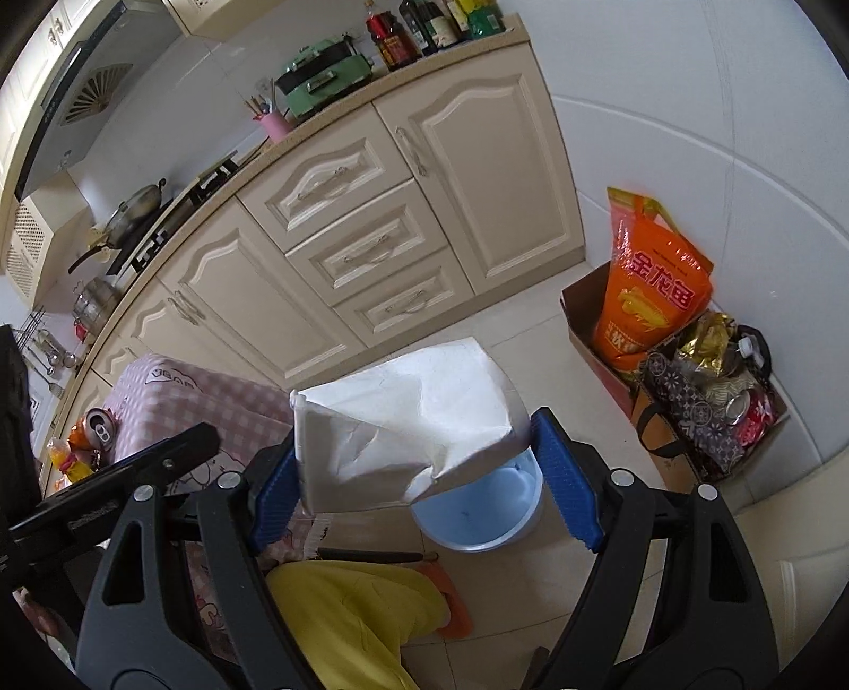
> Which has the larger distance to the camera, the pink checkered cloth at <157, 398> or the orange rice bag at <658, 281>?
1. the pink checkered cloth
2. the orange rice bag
2
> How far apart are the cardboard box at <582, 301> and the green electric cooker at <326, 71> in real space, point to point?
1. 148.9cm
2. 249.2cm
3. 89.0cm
3
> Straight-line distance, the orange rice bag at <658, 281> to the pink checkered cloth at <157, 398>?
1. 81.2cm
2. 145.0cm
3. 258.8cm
1
